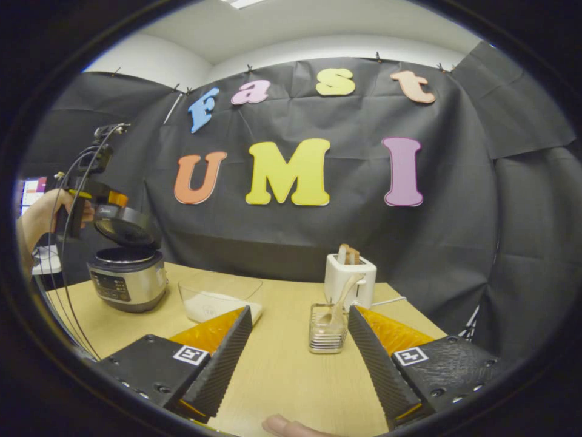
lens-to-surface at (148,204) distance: 41 in.
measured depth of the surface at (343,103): 31 in.
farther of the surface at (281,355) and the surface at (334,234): The surface at (334,234).
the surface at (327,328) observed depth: 13 in.
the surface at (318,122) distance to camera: 32 in.
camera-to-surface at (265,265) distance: 33 in.
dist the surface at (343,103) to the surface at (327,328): 39 in.
